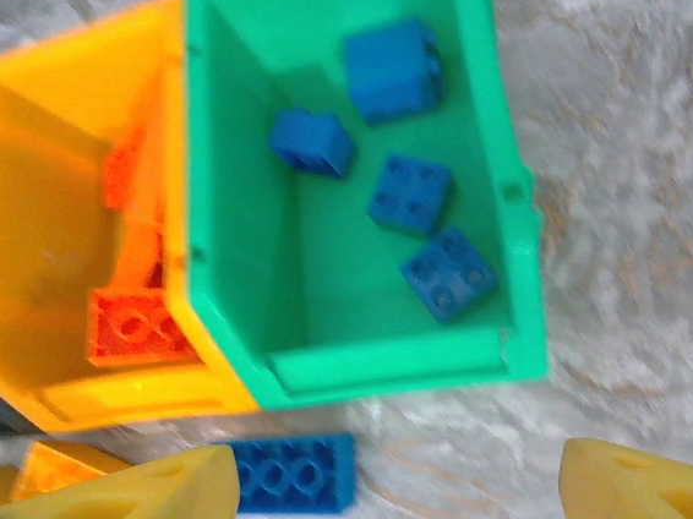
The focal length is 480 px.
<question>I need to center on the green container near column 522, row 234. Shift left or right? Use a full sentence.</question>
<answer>Measured against the claw, the green container near column 522, row 234 lies right.</answer>
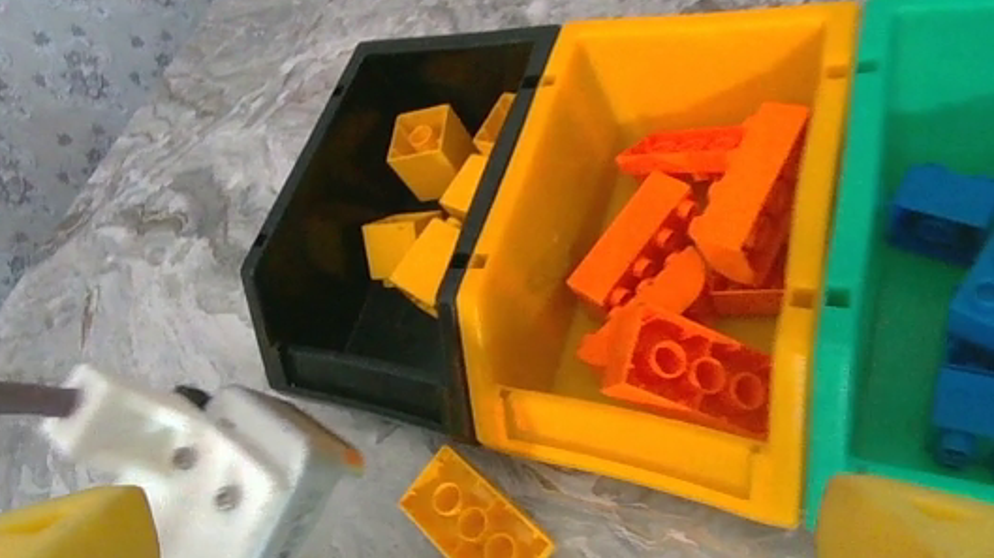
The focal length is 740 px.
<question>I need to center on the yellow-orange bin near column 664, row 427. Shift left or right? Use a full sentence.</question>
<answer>Measured against the claw, the yellow-orange bin near column 664, row 427 lies right.</answer>
